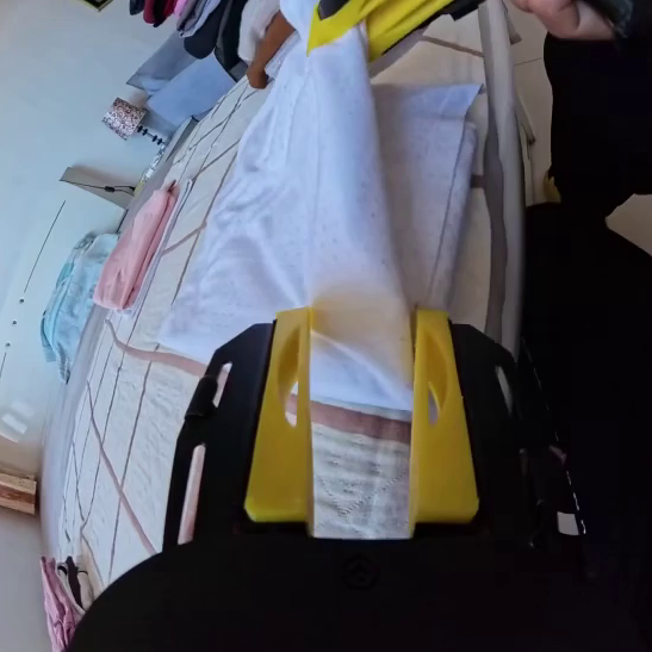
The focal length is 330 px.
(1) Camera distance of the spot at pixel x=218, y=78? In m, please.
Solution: About 1.752 m.
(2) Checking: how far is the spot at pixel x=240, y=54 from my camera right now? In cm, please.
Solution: About 54.4 cm.
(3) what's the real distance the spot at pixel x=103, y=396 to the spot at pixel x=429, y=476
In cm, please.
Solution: About 84.7 cm.
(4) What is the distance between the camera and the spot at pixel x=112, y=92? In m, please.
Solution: About 2.023 m.
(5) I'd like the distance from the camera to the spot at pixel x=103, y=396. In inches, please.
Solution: About 27.2 in.
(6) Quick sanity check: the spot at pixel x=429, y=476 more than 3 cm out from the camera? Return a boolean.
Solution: True
